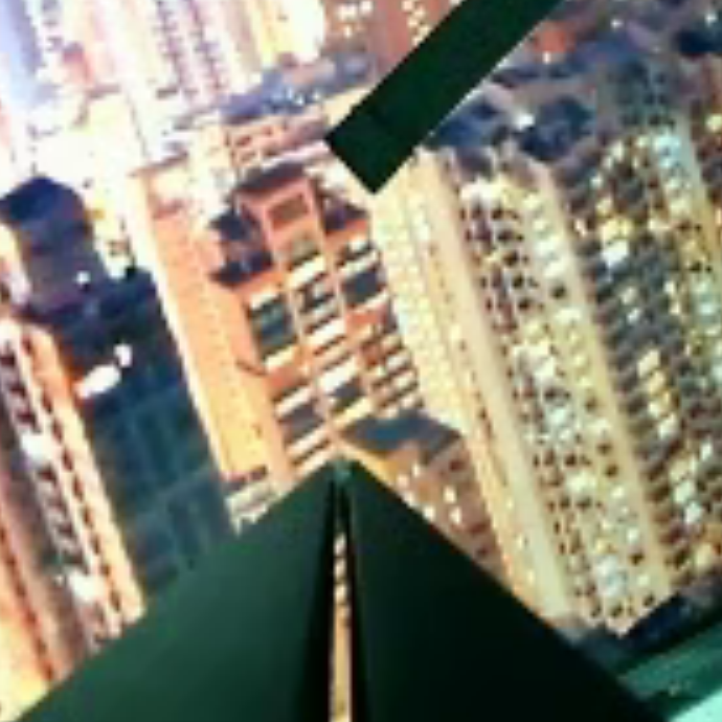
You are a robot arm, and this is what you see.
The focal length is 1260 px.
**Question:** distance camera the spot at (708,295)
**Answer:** 44.9cm

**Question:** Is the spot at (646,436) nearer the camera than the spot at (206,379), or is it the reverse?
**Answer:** The spot at (206,379)

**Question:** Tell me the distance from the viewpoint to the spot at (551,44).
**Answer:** 41.0cm

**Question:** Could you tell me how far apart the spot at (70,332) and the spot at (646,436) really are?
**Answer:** 20.6cm

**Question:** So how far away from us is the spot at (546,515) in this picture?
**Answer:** 42.5cm

